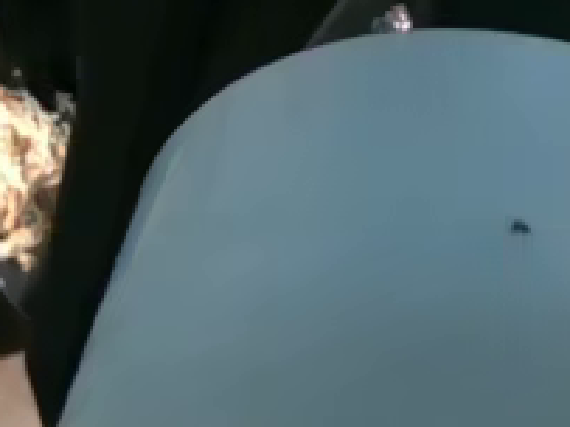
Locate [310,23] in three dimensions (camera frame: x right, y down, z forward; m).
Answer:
(0.003, -0.022, 0.108)

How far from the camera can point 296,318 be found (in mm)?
72

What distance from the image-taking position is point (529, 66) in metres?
0.081

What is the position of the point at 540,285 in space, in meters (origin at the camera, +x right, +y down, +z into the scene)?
(0.020, 0.006, 0.068)

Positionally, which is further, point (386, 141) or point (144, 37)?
point (144, 37)

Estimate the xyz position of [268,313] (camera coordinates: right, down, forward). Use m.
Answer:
(-0.001, 0.008, 0.073)

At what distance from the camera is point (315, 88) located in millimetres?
84

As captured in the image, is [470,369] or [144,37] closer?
[470,369]

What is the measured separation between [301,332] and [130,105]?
0.140 ft

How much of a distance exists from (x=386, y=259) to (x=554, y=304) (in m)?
0.014

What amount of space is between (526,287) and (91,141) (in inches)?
2.13

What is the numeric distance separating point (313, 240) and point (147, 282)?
1.9 centimetres

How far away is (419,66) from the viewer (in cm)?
8.1

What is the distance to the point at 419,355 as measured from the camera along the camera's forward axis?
67 mm

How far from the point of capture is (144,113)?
0.339ft

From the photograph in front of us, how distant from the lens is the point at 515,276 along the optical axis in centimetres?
6.9

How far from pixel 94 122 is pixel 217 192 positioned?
25 mm

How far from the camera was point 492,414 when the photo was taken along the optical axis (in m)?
0.064

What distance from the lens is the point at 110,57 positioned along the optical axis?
0.106 meters
